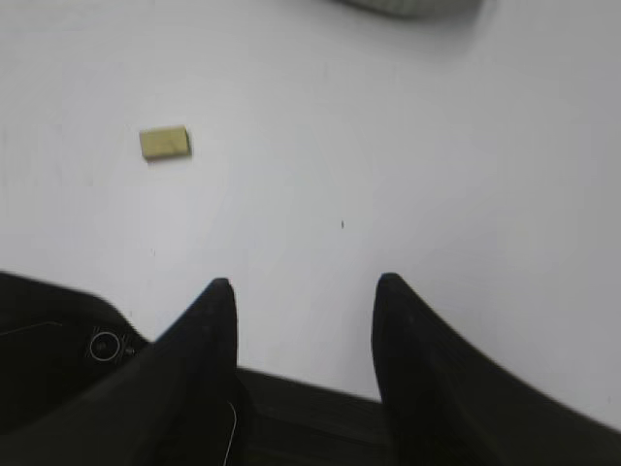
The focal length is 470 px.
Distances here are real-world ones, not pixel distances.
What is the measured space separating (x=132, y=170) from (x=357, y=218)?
163 mm

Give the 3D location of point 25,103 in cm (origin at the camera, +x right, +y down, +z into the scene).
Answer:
(-20.2, -7.9, 33.9)

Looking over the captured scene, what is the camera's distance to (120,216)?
0.33 meters

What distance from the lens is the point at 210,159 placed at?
34.3cm

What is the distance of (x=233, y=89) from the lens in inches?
13.92

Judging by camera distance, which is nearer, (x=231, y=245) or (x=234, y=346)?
(x=234, y=346)

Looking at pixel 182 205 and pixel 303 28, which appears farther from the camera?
pixel 303 28

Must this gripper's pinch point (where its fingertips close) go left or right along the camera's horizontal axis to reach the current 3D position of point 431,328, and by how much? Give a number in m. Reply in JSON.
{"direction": "right", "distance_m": 0.024}

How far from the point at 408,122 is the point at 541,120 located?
104 millimetres

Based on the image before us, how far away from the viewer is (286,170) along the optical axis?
346 millimetres

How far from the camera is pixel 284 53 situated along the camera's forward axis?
362mm

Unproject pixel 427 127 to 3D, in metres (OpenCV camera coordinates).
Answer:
(0.087, -0.066, 0.360)

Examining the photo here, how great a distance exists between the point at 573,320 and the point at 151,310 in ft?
0.97

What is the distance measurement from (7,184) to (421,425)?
1.112 ft

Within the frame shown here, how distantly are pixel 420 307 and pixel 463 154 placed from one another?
0.28 metres

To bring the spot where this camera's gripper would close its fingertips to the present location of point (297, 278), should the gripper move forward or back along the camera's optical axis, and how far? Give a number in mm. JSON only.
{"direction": "forward", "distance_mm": 211}

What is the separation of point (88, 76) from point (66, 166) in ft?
0.22

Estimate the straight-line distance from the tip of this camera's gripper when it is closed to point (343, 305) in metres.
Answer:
0.21

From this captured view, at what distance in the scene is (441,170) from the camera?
355 millimetres

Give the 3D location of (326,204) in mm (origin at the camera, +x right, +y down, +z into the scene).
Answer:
(10, -8, 343)

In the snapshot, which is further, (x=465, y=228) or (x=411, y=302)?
(x=465, y=228)

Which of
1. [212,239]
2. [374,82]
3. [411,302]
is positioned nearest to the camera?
[411,302]

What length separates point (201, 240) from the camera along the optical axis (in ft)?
1.09

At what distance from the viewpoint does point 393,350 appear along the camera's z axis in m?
0.10

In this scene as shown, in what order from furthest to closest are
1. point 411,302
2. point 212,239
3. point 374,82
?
point 374,82
point 212,239
point 411,302

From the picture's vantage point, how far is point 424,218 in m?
0.35

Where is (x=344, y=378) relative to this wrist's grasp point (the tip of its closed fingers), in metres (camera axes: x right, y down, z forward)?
(0.023, 0.084, 0.201)
